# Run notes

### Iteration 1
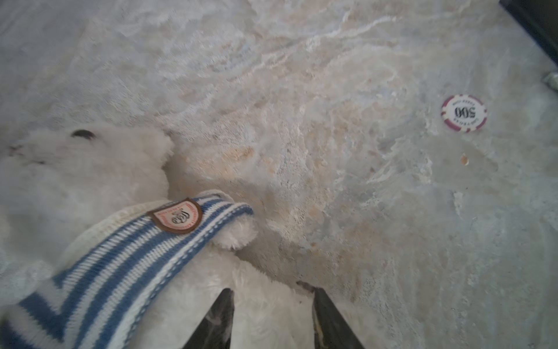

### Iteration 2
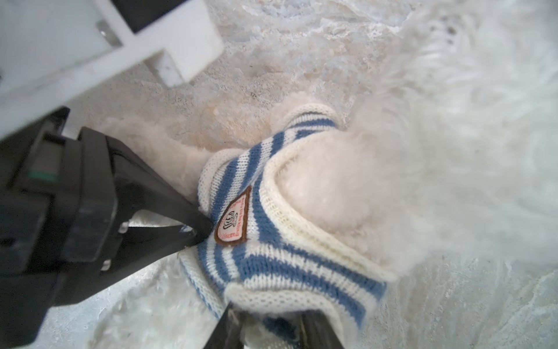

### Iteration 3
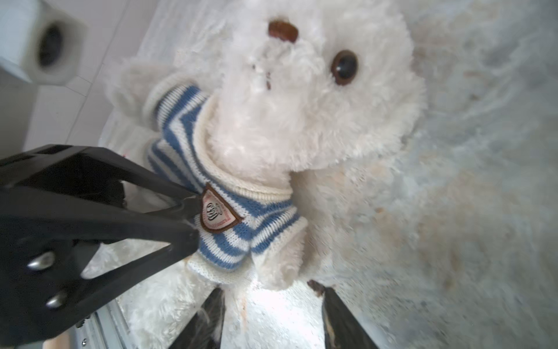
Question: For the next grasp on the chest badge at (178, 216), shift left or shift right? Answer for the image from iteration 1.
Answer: left

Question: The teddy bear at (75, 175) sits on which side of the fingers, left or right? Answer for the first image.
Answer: left

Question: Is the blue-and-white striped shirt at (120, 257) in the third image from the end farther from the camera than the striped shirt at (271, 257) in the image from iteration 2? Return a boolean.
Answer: true

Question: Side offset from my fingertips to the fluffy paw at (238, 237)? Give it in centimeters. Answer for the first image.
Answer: left by 2.2 cm

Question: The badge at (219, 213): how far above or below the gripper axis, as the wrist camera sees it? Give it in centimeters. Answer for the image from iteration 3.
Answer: up by 1.0 cm

